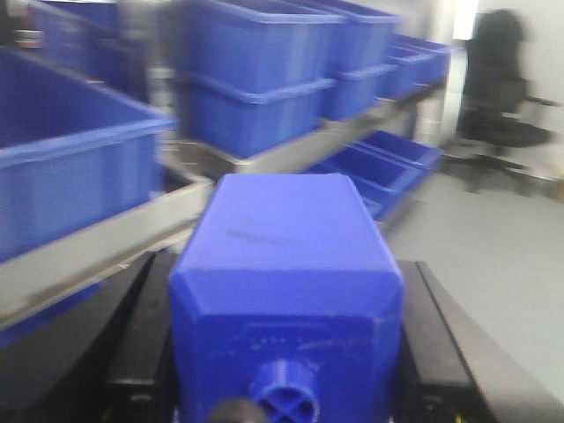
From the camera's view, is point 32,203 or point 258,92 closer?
point 32,203

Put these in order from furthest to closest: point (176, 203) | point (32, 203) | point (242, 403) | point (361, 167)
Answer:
point (361, 167) > point (176, 203) > point (32, 203) > point (242, 403)

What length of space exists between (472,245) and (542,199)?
906 mm

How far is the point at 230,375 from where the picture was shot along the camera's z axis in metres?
0.08

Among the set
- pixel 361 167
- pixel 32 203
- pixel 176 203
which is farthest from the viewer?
pixel 361 167

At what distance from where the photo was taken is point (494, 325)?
1.67 m

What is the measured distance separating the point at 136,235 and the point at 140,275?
685mm

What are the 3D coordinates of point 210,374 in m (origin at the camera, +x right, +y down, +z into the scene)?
(-0.012, 0.034, 0.081)

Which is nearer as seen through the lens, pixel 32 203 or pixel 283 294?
pixel 283 294

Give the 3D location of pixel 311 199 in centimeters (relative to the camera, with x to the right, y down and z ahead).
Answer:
(1.0, 0.2, 11.3)

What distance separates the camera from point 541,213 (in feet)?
8.48

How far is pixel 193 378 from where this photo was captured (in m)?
0.08

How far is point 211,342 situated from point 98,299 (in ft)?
0.10

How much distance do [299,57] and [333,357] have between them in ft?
3.29

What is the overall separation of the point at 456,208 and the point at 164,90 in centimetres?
215.0

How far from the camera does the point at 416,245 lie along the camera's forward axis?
86.43 inches

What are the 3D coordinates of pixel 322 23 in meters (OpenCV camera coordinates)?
(0.117, -0.395, 1.025)

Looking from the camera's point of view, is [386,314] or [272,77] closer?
[386,314]

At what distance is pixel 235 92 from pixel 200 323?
0.90 m

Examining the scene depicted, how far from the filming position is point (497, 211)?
8.505 ft

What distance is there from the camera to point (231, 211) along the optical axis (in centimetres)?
10.5

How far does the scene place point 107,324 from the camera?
0.08 m

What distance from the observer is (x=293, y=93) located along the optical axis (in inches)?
40.91
